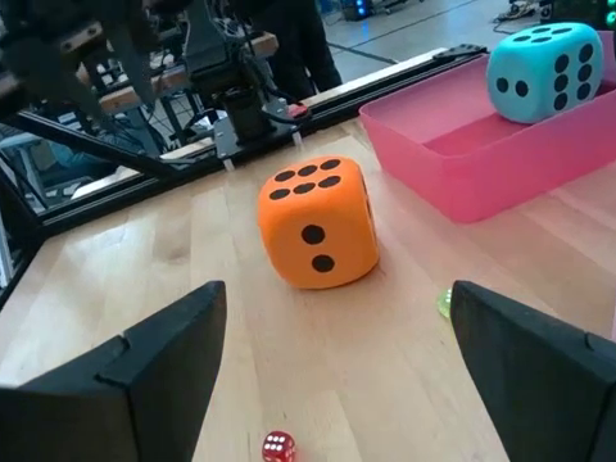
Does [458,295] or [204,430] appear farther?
[204,430]

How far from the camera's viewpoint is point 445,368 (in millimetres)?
242

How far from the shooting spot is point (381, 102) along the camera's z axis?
1.510 ft

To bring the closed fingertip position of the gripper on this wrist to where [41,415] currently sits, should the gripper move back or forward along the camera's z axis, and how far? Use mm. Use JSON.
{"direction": "back", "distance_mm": 68}

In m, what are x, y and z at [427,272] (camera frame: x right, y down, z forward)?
(0.089, 0.031, 0.312)

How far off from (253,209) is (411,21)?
459.4cm

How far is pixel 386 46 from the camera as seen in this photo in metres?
3.876

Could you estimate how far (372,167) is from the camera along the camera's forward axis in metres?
0.477

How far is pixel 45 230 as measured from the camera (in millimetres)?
604

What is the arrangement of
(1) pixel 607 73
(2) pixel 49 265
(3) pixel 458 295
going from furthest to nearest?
(2) pixel 49 265, (1) pixel 607 73, (3) pixel 458 295

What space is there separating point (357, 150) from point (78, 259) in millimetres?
375

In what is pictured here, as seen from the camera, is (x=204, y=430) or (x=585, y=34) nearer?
(x=204, y=430)

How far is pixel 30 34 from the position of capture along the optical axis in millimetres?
280

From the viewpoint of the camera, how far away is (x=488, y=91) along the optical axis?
469 millimetres

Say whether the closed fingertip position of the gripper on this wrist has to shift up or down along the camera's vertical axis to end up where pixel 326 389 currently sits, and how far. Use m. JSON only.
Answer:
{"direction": "down", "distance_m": 0.079}

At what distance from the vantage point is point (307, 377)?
26.7 cm

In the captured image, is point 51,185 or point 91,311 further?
point 51,185

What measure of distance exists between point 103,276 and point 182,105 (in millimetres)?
2959

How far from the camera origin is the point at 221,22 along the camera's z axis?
54.0 centimetres

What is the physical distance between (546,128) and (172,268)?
359 mm

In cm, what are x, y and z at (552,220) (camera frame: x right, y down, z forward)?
(18.6, -0.8, 31.7)

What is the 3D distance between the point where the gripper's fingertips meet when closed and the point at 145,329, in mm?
52

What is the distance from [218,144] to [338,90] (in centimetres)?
24.6

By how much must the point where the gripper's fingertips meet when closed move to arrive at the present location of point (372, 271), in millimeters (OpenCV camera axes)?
(41, 14, 222)

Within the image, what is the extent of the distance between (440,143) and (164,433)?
0.461 metres

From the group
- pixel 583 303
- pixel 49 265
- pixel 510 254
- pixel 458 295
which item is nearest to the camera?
pixel 458 295

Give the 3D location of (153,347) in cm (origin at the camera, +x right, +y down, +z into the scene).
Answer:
(-2.6, 1.9, 6.9)
